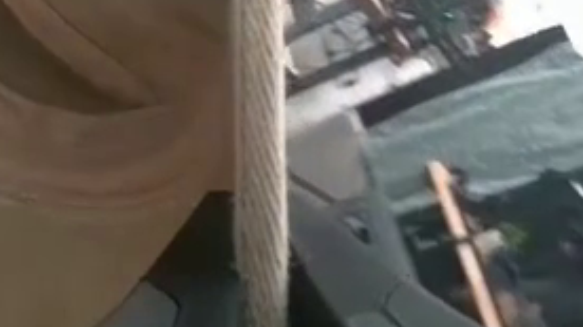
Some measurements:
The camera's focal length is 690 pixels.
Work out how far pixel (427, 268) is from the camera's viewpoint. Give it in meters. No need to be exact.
Its depth is about 3.22 m.
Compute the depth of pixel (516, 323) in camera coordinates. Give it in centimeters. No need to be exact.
The camera is 311 cm from pixel (516, 323).
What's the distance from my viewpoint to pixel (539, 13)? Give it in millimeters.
3885 mm from the camera.
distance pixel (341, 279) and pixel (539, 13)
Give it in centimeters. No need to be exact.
It's about 410 cm.
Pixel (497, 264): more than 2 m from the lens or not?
yes
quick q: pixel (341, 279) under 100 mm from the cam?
yes
